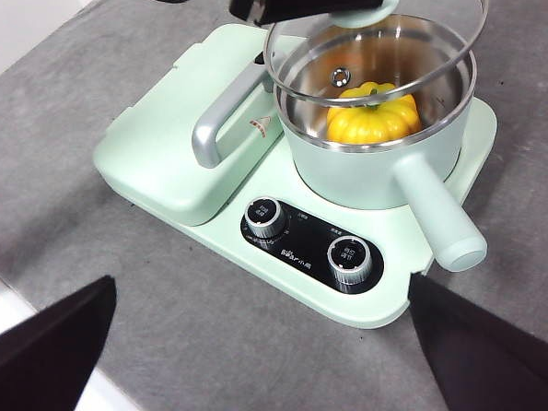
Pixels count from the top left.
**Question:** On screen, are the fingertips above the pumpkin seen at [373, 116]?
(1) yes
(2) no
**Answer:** (2) no

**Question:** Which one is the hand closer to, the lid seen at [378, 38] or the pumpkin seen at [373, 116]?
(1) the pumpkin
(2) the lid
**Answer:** (1) the pumpkin

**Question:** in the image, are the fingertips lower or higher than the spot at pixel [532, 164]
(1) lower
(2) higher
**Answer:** (1) lower

